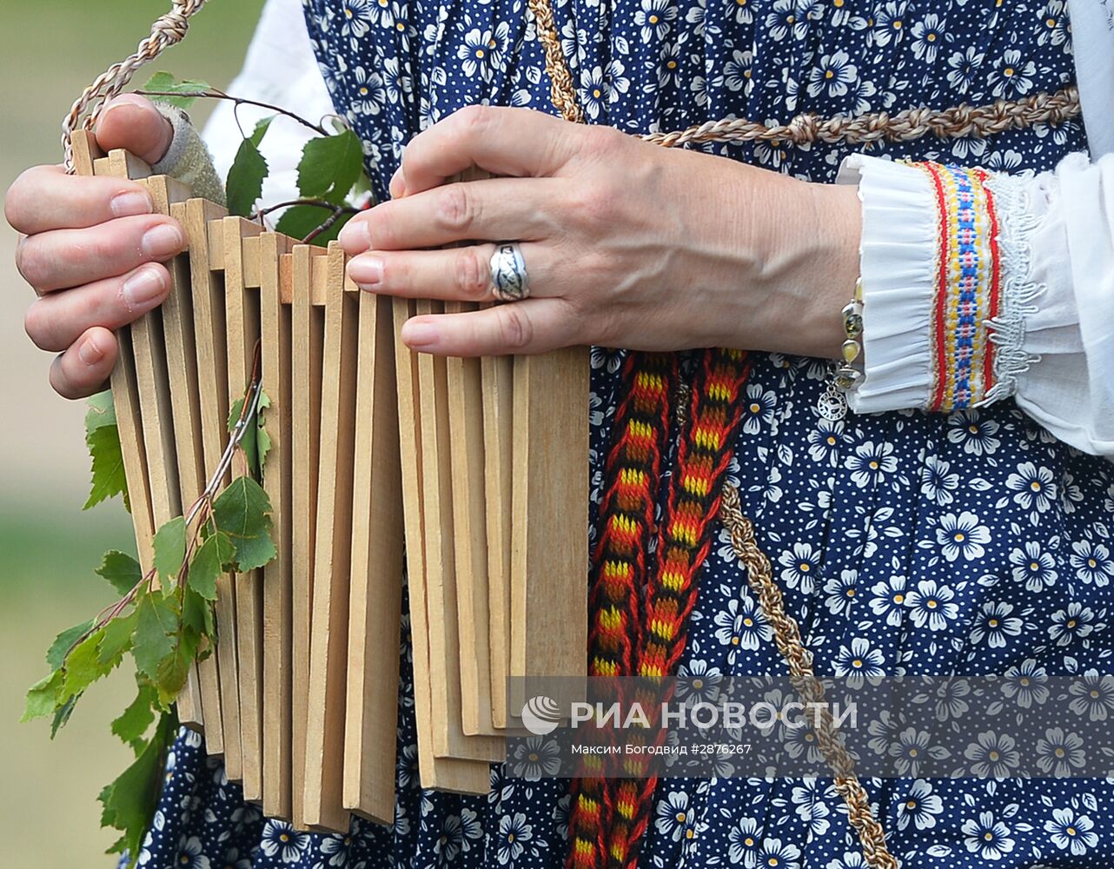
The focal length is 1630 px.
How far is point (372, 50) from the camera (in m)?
0.605
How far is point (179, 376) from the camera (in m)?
0.554
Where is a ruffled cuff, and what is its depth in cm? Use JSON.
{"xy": [893, 283], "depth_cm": 54.7}
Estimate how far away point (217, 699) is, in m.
0.555
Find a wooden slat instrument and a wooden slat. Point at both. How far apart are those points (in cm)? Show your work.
Wooden slat instrument: at (355, 514), depth ~ 54.5 cm
Wooden slat: at (280, 518), depth ~ 55.1 cm
Offset in the image plane ~ 2.6 cm
Depth offset = 55.1 - 54.5 = 0.6 cm
Distance = sqrt(offset in the image plane**2 + depth offset**2) = sqrt(2.6**2 + 0.6**2) = 2.7 cm
